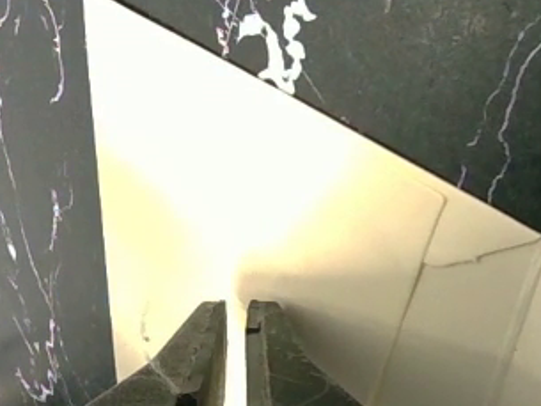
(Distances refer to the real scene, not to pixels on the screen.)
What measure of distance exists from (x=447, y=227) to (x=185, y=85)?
0.062 meters

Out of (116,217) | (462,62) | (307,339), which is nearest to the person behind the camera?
(462,62)

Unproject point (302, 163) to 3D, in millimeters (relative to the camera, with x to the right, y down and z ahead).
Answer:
(5, -6, 129)

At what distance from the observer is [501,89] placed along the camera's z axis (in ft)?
0.313

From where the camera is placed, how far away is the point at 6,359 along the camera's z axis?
1.091 feet

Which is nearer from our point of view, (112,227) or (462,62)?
(462,62)

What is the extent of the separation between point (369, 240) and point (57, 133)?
108 mm

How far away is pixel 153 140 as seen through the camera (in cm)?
16.4

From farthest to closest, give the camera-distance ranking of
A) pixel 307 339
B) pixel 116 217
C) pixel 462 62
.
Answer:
pixel 116 217 → pixel 307 339 → pixel 462 62

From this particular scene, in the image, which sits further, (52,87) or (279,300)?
(52,87)

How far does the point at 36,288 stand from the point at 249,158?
14.7 centimetres

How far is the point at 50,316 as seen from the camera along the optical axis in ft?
0.859

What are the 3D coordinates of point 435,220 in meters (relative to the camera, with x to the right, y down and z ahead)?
(0.024, 0.003, 0.111)

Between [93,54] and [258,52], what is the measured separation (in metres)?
0.057

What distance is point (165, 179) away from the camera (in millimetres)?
166

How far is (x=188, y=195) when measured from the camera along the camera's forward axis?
0.529 ft

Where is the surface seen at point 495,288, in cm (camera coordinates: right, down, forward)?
(3.1, 1.2, 10.7)

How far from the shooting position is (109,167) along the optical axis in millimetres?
185

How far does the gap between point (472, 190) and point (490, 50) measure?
0.019 m

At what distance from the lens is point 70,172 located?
205mm

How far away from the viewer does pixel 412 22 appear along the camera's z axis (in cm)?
10.2

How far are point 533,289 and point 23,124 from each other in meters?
0.159

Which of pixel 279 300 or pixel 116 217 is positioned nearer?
pixel 279 300
